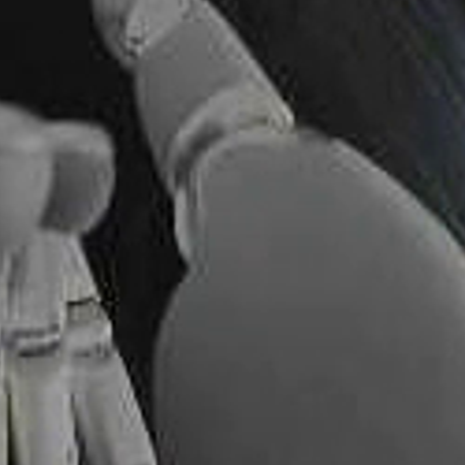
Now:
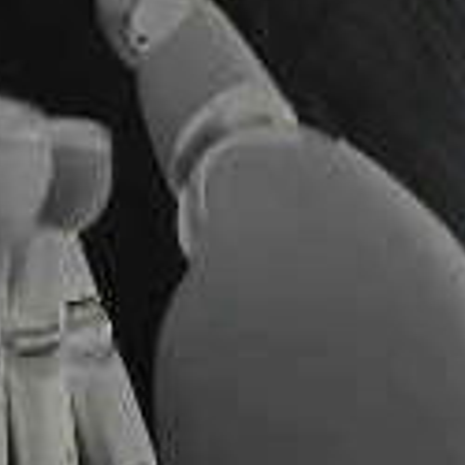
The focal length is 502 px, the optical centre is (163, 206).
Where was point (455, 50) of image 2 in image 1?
[427, 51]
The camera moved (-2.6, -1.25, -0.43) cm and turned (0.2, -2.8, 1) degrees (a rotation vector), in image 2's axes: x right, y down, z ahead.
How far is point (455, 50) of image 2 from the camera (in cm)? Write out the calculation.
In image 1: (427, 51)
Lens distortion: too large to triangulate
Estimated depth ≈ 175.4 cm
